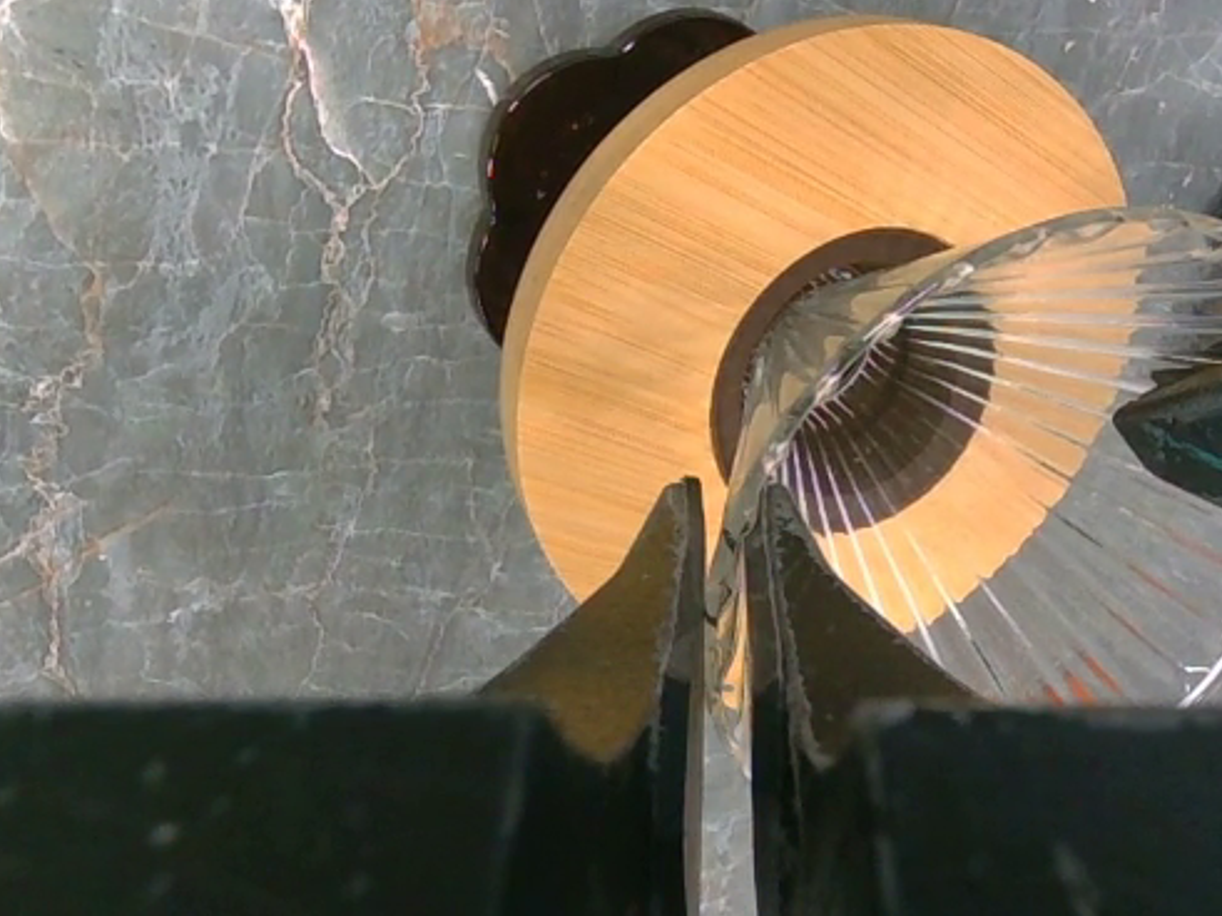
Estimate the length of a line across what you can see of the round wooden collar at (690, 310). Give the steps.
Actual size ≈ 10.0 cm
Edge pixels: (508, 463), (1005, 48)
Size in pixels = sqrt((1005 - 508)^2 + (463 - 48)^2) = 647 px
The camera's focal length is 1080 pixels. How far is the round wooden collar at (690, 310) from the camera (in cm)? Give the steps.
Distance from the camera = focal length * actual size / size in pixels = 1080 * 10.0 / 647 = 16.7 cm
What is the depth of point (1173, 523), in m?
0.19
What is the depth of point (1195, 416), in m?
0.15
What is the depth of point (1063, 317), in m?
0.17
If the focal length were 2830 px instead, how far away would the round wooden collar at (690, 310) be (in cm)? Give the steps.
Distance from the camera = focal length * actual size / size in pixels = 2830 * 10.0 / 647 = 43.7 cm
